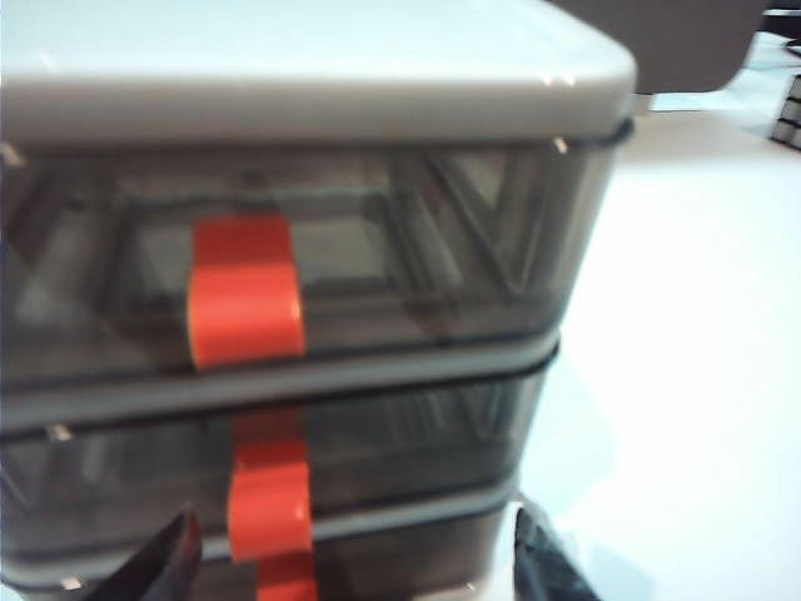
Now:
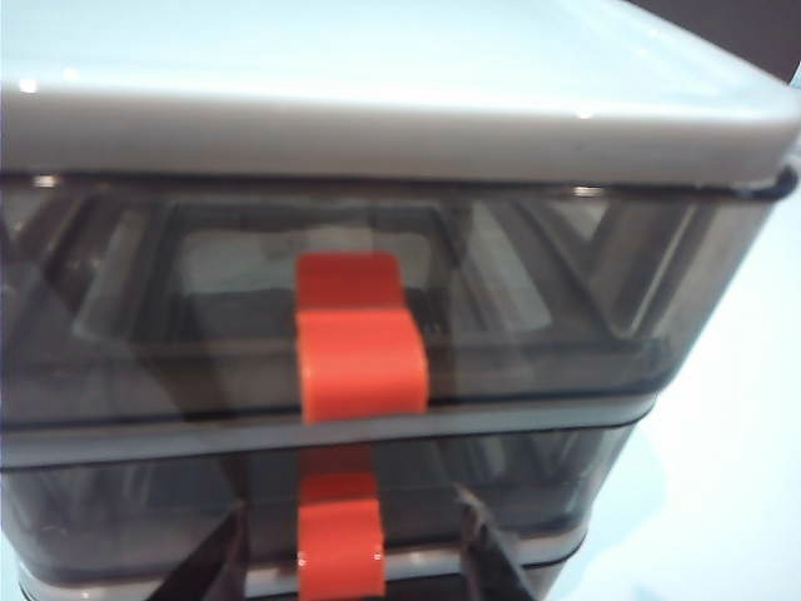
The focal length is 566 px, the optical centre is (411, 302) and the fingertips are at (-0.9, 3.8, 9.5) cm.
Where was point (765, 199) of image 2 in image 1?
[607, 147]
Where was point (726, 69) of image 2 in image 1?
[573, 35]
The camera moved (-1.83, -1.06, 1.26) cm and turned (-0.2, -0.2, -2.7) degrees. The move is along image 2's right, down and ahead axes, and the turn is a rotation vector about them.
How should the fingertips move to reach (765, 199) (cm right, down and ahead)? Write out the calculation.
Same point in image 1: (607, 147)
Lens distortion: small
Corrected for the turn = (607, 147) rotated by (0.2, 0.2, 2.7) degrees = (617, 154)
Disparity in x = 617 - 765 = -148 px
Pixels from centre = 617 - 411 = 206 px
Depth = (focal length * move right - pixels from centre * move ahead) / disparity = (566 * (-1.83) - 206 * 1.26) / (-148) = (-1035.78 - 259.56) / (-148) = -1295.34 / (-148) = 8.8 cm
Right of the camera = (x - centre x) * depth / focal length = (765 - 411) * 8.8 / 566 = 5.5 cm
Down from the camera = (y - centre y) * depth / focal length = (199 - 302) * 8.8 / 566 = -1.6 cm
Offset = (right, down, depth) - fingertips = (5.5, -1.6, 8.8) - (-0.9, 3.8, 9.5) = (6.4, -5.4, -0.7) cm
Would the fingertips close on that exact spot? no
